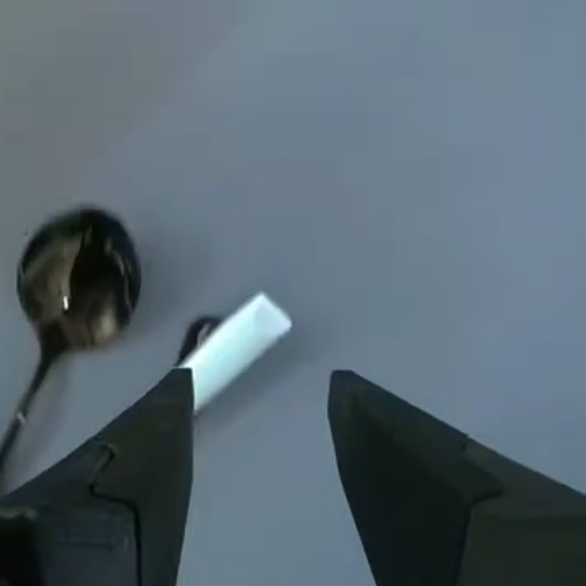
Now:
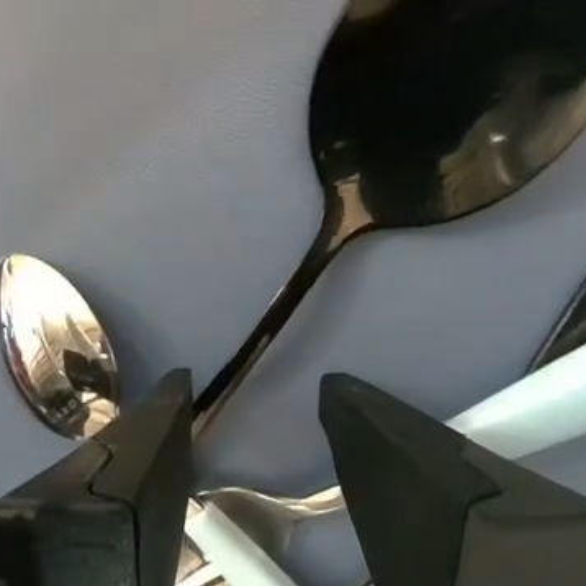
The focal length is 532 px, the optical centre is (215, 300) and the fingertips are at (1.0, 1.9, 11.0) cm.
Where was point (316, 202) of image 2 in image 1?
[37, 342]
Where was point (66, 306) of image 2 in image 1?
out of view
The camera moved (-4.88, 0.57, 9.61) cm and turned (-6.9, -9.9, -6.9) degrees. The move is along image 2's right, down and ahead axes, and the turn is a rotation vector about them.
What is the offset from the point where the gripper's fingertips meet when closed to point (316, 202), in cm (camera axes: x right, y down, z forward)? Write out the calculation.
Same point in image 1: (37, 342)
Lens distortion: small
With the camera's turn undone = (37, 342) rotated by (6.9, 9.9, 6.9) degrees = (135, 262)
Disparity in x = 135 - 316 = -181 px
Pixels from centre = 135 - 215 = -80 px
Depth = (focal length * move right - pixels from centre * move ahead) / disparity = (532 * (-4.88) - (-80) * 9.61) / (-181) = (-2596.16 - (-768.8)) / (-181) = -1827.36 / (-181) = 10.1 cm
Right of the camera = (x - centre x) * depth / focal length = (316 - 215) * 10.1 / 532 = 1.9 cm
Down from the camera = (y - centre y) * depth / focal length = (202 - 300) * 10.1 / 532 = -1.9 cm
From the fingertips = (right, down, depth) - fingertips = (1.9, -1.9, 10.1) - (1.0, 1.9, 11.0) = (0.9, -3.8, -0.9) cm
Between the fingers? no
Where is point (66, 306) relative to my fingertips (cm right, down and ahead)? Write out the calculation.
Same point in image 1: out of view, so can't triangulate
Estimated depth ~ 11.7 cm
Right of the camera = (x - centre x) * depth / focal length = (66 - 215) * 11.7 / 532 = -3.3 cm
Down from the camera = (y - centre y) * depth / focal length = (306 - 300) * 11.7 / 532 = 0.1 cm
From the fingertips = (right, down, depth) - fingertips = (-3.3, 0.1, 11.7) - (1.0, 1.9, 11.0) = (-4.3, -1.8, 0.7) cm
Between the fingers? maybe
